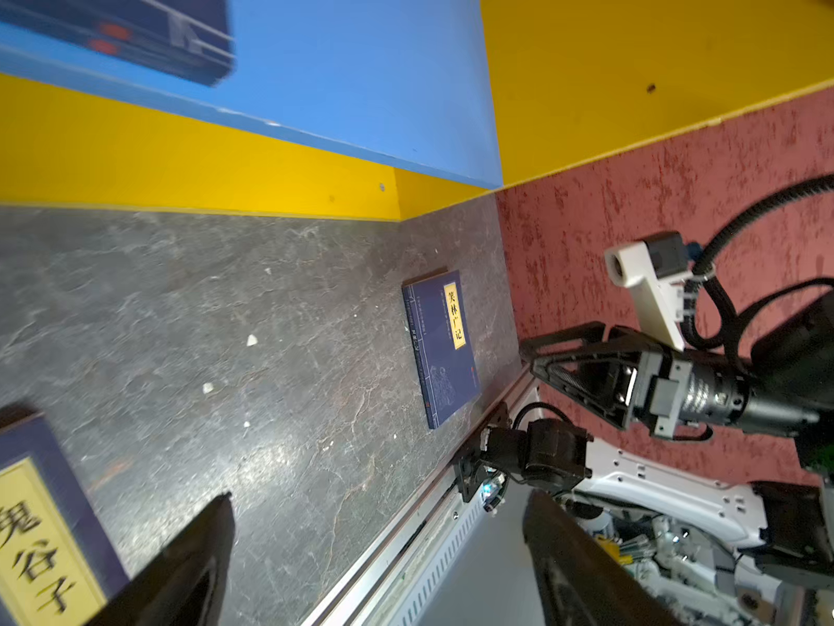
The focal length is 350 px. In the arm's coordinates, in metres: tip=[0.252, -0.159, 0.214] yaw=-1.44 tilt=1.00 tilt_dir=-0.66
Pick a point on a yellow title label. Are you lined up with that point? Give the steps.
Yellow title label: at (3, 514)
Spot straight below the gripper: (138, 434)
Offset right in the image ≈ -0.058 m
Offset up in the image ≈ -0.027 m
Image right, in the arm's axes = (cos(yaw), sin(yaw)) = (cos(-1.44), sin(-1.44)) = (0.130, -0.991)
Image up, in the arm's axes = (-sin(yaw), cos(yaw)) = (0.991, 0.130)
Move = offset right · image right + offset up · image up = -0.058 · (0.130, -0.991) + (-0.027) · (0.991, 0.130) = (-0.034, 0.054) m
Target = tip + move = (0.252, -0.159) + (-0.034, 0.054) = (0.218, -0.105) m
Length of the move = √((-0.034)² + 0.054²) = 0.064 m
Lined up (within 0.02 m)? 0.064 ≥ 0.02, so no
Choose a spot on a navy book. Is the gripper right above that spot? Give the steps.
Navy book: at (433, 296)
Spot straight below the gripper: (138, 434)
Offset right in the image ≈ 0.345 m
Offset up in the image ≈ 0.137 m
Image right, in the arm's axes = (cos(yaw), sin(yaw)) = (cos(-1.44), sin(-1.44)) = (0.130, -0.991)
Image up, in the arm's axes = (-sin(yaw), cos(yaw)) = (0.991, 0.130)
Move = offset right · image right + offset up · image up = 0.345 · (0.130, -0.991) + 0.137 · (0.991, 0.130) = (0.181, -0.324) m
Target = tip + move = (0.252, -0.159) + (0.181, -0.324) = (0.433, -0.483) m
Length of the move = √(0.181² + (-0.324)²) = 0.371 m
Lined up (within 0.02 m)? 0.371 ≥ 0.02, so no
